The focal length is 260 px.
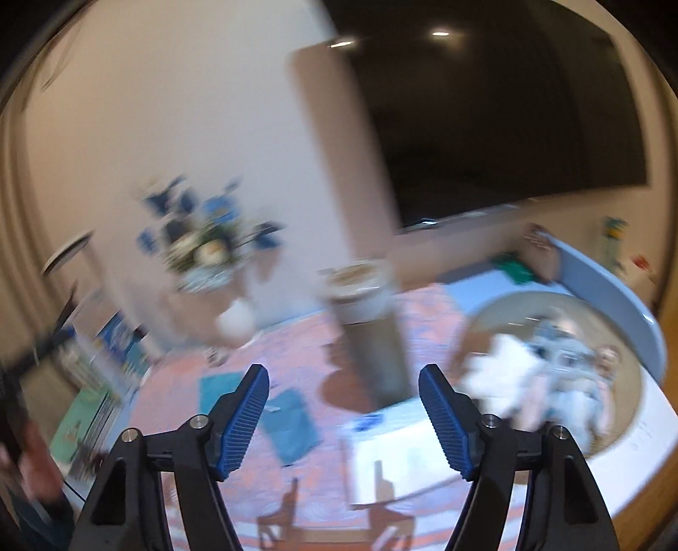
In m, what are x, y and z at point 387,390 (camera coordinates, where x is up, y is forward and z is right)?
(-0.105, 0.287, 0.052)

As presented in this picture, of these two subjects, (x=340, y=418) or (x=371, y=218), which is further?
(x=371, y=218)

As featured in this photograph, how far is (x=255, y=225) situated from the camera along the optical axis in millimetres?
497

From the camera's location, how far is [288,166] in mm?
448

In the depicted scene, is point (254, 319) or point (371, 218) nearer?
point (371, 218)

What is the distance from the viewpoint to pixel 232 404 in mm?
81

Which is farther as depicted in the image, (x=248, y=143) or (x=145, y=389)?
(x=145, y=389)

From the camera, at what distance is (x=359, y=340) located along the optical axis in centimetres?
24.8

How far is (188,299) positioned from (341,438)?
51.7 cm

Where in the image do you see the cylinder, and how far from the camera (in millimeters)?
(373, 339), 245 millimeters

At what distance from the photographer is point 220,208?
1.332 ft

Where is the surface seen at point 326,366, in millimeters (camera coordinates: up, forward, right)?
(-113, 435, -26)

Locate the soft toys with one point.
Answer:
(551, 373)

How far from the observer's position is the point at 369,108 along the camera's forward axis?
32.5cm

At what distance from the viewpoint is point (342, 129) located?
0.415 meters

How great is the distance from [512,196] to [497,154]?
8.5 cm

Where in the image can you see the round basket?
(626,339)

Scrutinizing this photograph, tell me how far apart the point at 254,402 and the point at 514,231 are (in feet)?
2.191

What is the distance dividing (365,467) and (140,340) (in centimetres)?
68.0

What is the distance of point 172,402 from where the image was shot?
46.1 cm
